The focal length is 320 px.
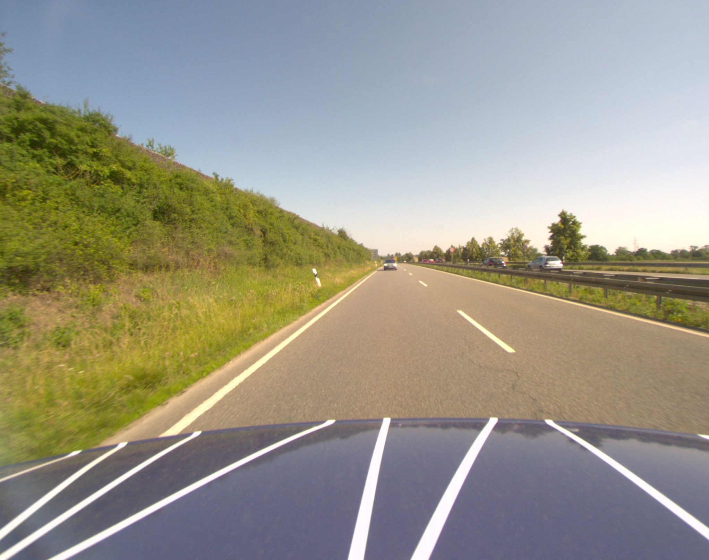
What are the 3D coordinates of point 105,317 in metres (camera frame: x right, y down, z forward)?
(-5.25, 0.77, 7.48)

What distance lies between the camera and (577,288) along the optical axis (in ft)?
38.0

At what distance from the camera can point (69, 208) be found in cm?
849

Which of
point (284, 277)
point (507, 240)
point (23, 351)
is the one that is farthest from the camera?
point (507, 240)

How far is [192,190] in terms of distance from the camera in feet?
41.5

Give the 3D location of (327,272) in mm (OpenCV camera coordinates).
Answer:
(-2318, -813, 30253)

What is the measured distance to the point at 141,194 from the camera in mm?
11274

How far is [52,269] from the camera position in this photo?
7207mm

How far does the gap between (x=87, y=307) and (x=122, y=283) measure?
1864 mm

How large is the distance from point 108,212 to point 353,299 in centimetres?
820

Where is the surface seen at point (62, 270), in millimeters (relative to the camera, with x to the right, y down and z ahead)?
(-6196, -225, 7548)

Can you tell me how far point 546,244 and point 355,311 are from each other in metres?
39.5

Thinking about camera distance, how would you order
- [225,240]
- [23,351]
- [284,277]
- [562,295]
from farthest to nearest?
1. [284,277]
2. [225,240]
3. [562,295]
4. [23,351]

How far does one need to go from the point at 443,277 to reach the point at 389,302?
13.3 metres

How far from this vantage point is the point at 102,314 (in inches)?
296

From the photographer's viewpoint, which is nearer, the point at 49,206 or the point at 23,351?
the point at 23,351

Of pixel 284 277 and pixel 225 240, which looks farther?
pixel 284 277

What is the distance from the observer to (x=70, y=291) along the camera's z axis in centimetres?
761

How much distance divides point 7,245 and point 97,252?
6.38 feet

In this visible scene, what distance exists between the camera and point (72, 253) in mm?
7385

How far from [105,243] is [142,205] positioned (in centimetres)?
333

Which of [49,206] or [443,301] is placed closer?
[49,206]

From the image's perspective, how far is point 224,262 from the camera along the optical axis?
1393 cm
